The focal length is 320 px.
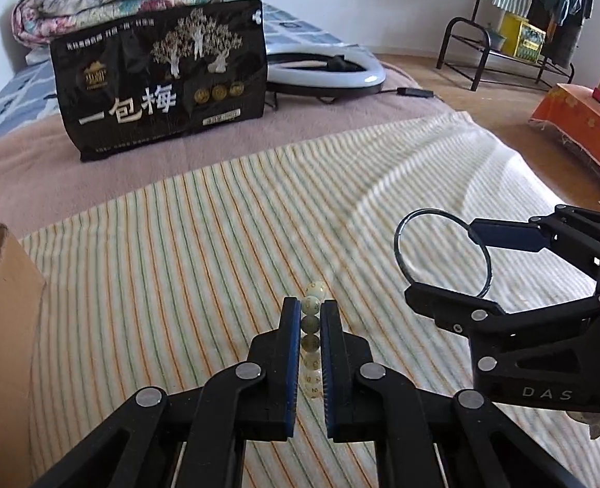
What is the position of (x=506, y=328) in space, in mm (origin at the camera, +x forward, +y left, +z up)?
(109, -85, -36)

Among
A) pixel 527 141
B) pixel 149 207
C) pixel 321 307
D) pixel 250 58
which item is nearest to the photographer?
pixel 321 307

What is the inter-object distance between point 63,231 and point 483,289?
1.165 ft

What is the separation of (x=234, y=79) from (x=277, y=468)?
0.353 meters

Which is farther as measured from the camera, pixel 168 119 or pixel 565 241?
pixel 168 119

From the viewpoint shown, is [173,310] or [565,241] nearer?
[565,241]

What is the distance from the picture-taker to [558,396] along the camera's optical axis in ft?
0.243

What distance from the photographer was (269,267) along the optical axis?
0.228m

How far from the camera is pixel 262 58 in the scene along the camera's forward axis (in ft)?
1.022

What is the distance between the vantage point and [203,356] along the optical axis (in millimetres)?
181

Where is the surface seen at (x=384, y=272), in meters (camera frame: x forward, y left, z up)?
(0.232, -0.062, -0.022)

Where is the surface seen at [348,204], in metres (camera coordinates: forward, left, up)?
(0.273, -0.041, 0.034)

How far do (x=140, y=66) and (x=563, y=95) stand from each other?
169.9 centimetres

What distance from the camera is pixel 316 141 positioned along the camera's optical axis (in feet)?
1.074

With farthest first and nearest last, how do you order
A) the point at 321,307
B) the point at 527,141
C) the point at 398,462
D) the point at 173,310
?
the point at 527,141
the point at 173,310
the point at 321,307
the point at 398,462

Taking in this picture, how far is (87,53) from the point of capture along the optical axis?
22.6 centimetres

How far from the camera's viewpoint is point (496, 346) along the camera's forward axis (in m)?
0.110

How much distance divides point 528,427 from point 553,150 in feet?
5.280

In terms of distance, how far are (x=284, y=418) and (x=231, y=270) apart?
164mm

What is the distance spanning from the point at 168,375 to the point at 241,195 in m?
0.161

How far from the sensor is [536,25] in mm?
1390

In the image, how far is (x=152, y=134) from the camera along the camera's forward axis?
0.314 meters

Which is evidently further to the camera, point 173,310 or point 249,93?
point 249,93
